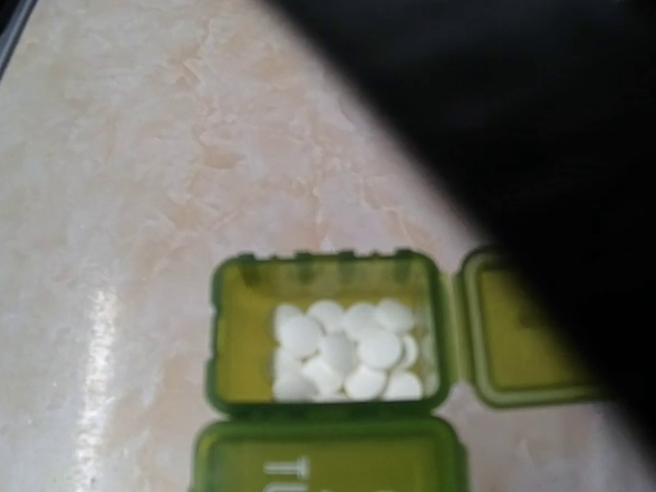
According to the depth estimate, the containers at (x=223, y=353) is 0.09 m from the camera.
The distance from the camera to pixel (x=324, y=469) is 0.08 m.
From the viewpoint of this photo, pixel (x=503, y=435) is 0.21 m away.
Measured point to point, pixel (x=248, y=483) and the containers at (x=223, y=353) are 0.02 m apart.
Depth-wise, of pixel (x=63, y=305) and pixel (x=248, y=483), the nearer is pixel (x=248, y=483).
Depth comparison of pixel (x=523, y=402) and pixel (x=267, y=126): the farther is pixel (x=267, y=126).
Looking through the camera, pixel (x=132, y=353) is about 0.22 m away.
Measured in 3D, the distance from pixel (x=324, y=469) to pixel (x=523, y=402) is 0.03 m.
